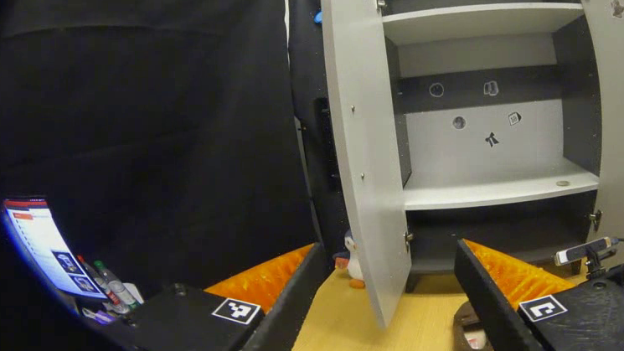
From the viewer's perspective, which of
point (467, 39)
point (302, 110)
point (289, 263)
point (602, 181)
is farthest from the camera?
point (302, 110)

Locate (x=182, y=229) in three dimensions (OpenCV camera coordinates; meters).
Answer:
(-0.494, 0.241, 0.904)

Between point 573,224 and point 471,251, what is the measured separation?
0.666 meters

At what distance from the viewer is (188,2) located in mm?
737

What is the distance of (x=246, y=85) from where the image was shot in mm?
1046

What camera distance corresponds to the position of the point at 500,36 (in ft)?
1.632

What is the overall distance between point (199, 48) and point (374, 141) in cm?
85.5

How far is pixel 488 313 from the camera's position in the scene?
3.28 inches

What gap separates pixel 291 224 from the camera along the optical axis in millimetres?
1315

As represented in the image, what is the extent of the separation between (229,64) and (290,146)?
0.513 m

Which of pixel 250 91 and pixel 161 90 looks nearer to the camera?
pixel 161 90

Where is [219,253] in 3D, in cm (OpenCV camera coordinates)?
(-39.3, 36.7, 102.2)

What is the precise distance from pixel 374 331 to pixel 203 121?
0.908 metres

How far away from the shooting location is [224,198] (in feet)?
3.392

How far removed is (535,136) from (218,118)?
1084 millimetres

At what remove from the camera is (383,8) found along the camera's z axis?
0.443 m

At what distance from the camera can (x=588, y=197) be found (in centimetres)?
37.1

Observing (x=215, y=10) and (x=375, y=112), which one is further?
(x=215, y=10)

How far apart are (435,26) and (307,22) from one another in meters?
0.905

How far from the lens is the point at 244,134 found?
1.078 m

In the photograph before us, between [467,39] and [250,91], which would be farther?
[250,91]

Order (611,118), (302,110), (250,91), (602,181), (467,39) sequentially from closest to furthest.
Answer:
(611,118), (602,181), (467,39), (250,91), (302,110)

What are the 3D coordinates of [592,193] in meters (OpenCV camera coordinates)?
(0.599, 0.089, 0.350)
